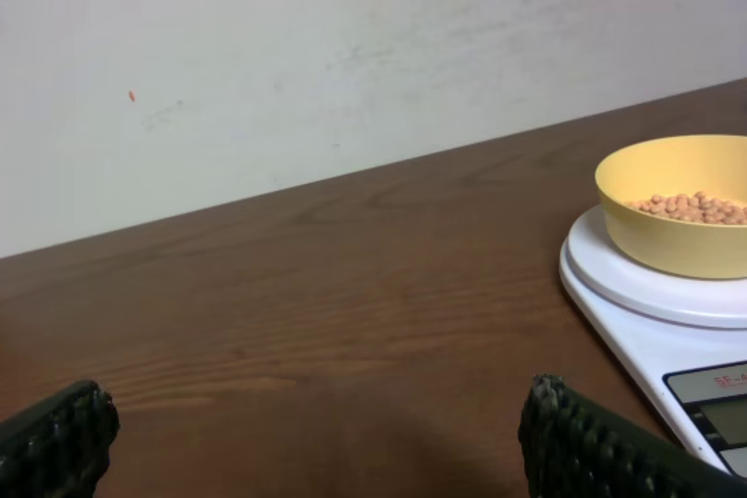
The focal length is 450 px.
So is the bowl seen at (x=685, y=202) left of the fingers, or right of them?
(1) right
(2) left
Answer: (1) right
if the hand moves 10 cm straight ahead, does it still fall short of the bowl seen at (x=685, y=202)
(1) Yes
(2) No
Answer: (1) Yes
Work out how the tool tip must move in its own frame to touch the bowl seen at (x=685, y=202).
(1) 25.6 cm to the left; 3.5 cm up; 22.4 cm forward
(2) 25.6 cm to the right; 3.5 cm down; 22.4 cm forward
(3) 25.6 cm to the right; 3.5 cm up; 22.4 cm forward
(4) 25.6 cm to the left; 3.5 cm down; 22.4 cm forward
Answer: (2) 25.6 cm to the right; 3.5 cm down; 22.4 cm forward
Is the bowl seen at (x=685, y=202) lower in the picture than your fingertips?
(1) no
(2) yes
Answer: (1) no
